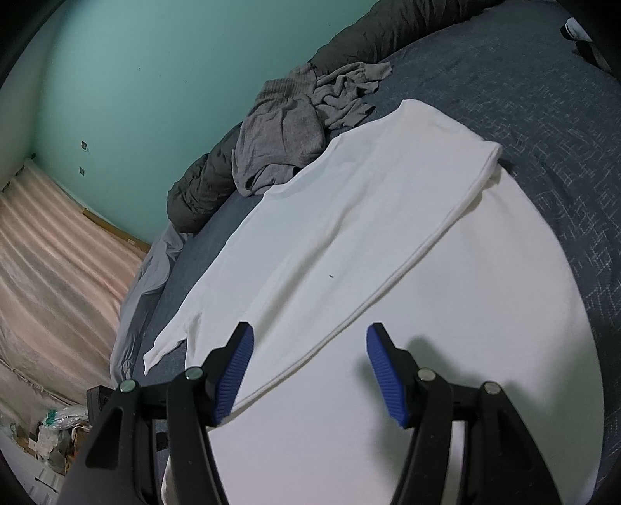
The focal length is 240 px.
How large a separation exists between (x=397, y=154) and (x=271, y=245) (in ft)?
0.696

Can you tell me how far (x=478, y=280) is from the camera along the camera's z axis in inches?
4.49

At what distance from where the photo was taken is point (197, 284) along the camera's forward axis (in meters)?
0.555

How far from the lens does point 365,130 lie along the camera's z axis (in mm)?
324

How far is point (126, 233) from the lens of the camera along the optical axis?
166.9 centimetres

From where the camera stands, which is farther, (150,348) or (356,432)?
(150,348)

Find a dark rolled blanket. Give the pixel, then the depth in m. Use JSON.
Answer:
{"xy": [201, 182], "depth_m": 0.879}

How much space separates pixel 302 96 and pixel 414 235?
23.68 inches

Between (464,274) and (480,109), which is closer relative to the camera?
(464,274)

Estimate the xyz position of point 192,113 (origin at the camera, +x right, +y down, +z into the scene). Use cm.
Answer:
(-63.1, -81.4, 95.8)

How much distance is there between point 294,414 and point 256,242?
29.6 centimetres

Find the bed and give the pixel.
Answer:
[543, 116]

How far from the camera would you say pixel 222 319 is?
0.344 metres

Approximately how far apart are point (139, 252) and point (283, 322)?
6.741ft

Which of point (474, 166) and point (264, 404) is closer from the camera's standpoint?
point (474, 166)

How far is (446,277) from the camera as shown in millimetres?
132

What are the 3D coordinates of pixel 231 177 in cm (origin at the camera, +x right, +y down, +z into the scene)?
(-30.6, -34.2, 83.3)

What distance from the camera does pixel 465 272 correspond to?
0.404ft

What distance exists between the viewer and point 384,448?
10.2cm
